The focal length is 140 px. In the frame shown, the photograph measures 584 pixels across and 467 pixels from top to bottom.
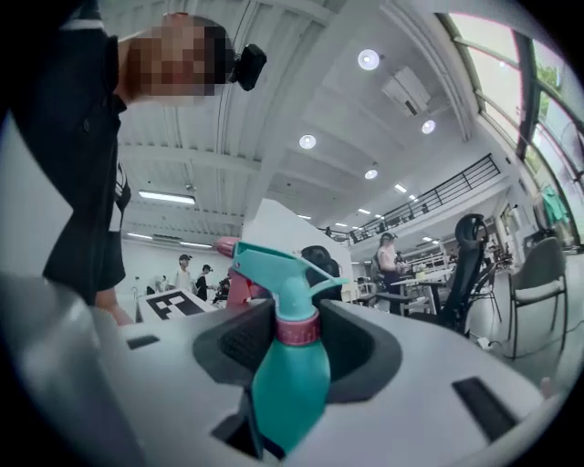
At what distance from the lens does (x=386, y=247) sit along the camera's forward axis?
73.62 inches
